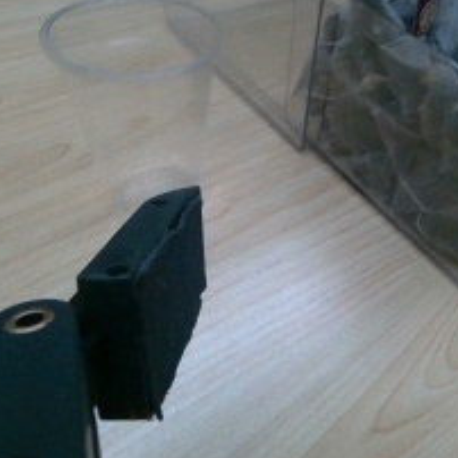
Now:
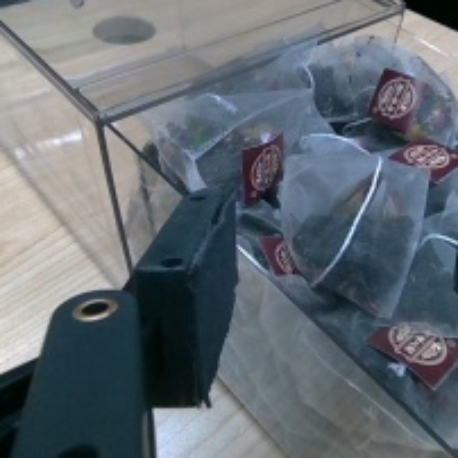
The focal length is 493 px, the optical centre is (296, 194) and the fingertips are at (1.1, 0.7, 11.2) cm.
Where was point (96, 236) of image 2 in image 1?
[269, 99]
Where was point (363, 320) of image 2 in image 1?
out of view
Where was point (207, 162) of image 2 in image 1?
[394, 3]
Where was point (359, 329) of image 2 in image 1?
out of view
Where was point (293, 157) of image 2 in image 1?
[448, 9]
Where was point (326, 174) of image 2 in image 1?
out of view
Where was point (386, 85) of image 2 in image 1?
out of view
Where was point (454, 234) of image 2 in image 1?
out of view
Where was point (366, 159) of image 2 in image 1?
out of view
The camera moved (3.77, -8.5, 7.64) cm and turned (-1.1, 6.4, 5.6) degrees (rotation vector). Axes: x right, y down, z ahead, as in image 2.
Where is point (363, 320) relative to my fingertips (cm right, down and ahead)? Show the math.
Same point in image 1: out of view, so can't triangulate
Estimated depth ≈ 13.3 cm
Right of the camera = (x - centre x) · depth / focal length = (363 - 296) · 13.3 / 493 = 1.8 cm
Down from the camera = (y - centre y) · depth / focal length = (320 - 194) · 13.3 / 493 = 3.4 cm
Offset = (right, down, depth) - fingertips = (1.8, 3.4, 13.3) - (1.1, 0.7, 11.2) = (0.7, 2.7, 2.1) cm
Is that point where the fingertips would close? no
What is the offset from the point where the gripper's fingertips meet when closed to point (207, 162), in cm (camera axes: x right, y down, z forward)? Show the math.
Same point in image 1: (394, 3)
Lens distortion: small
With the camera's turn undone = (394, 3) rotated by (1.1, -6.4, -5.6) degrees = (319, -11)
Parallax in y = -11 - 162 = -173 px
Pixels from centre = -11 - 194 = -205 px
Depth = (focal length · move down - pixels from centre · move ahead) / parallax = (493 · (-8.5) - (-205) · 7.64) / (-173) = (-4190.5 - (-1566.2)) / (-173) = -2624.3 / (-173) = 15.2 cm
Right of the camera = (x - centre x) · depth / focal length = (207 - 296) · 15.2 / 493 = -2.7 cm
Down from the camera = (y - centre y) · depth / focal length = (162 - 194) · 15.2 / 493 = -1.0 cm
Offset = (right, down, depth) - fingertips = (-2.7, -1.0, 15.2) - (1.1, 0.7, 11.2) = (-3.8, -1.7, 4.0) cm
Is that point where the fingertips would close? no
